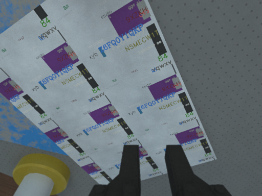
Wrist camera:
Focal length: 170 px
<question>how far forward along the gripper's axis is the sheet of paper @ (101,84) relative to the finger tips</question>
<answer>About 10.5 centimetres</answer>
<question>Please report the left/right offset of the sheet of paper from the gripper.</question>
<answer>5.1 centimetres left</answer>
